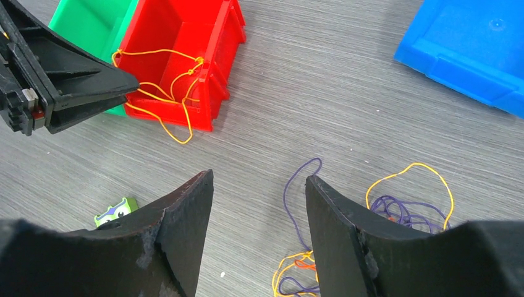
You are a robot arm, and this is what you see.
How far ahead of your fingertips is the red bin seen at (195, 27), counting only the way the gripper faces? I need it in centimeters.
About 31.1 cm.
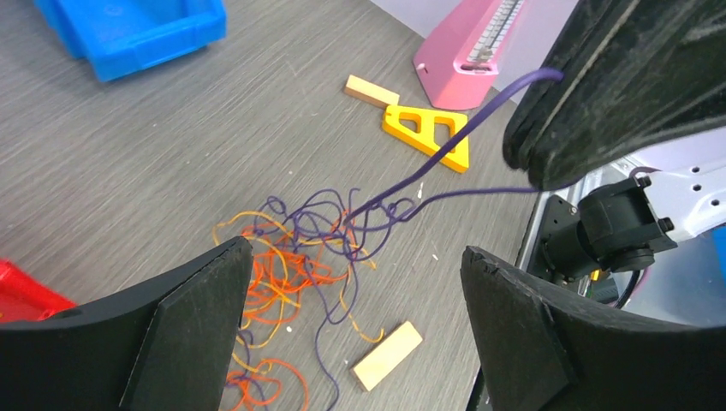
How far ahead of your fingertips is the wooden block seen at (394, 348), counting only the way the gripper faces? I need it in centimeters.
About 4.2 cm.
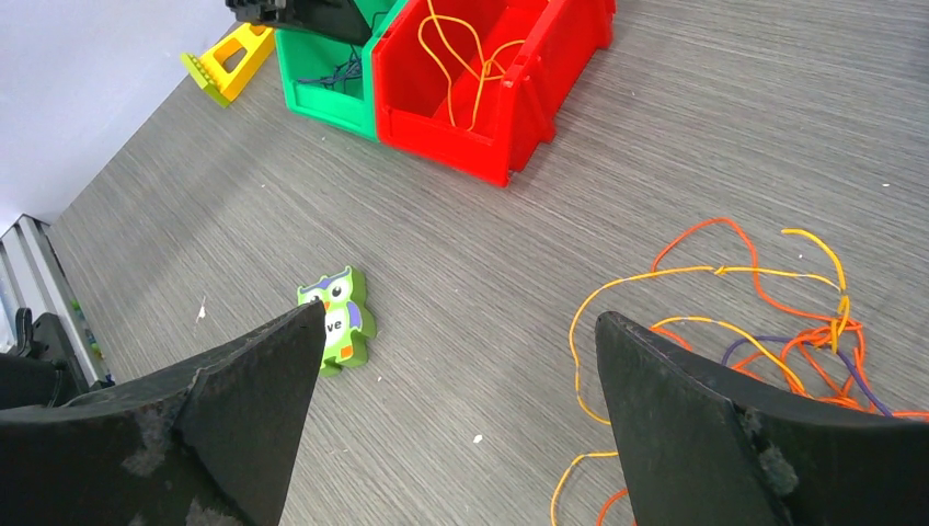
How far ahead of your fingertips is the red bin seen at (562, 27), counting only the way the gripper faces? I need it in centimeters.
About 21.9 cm.
